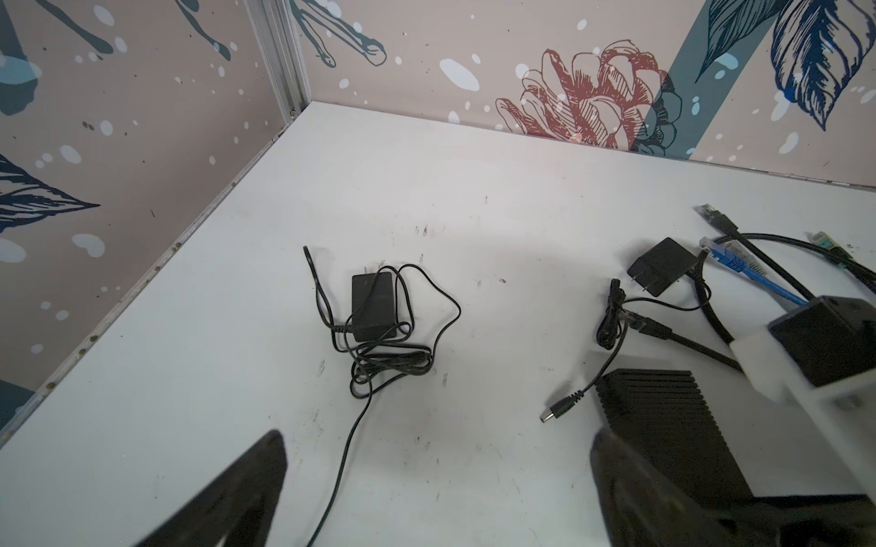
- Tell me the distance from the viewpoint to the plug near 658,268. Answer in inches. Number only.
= 11.4
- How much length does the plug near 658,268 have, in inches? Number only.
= 2.2
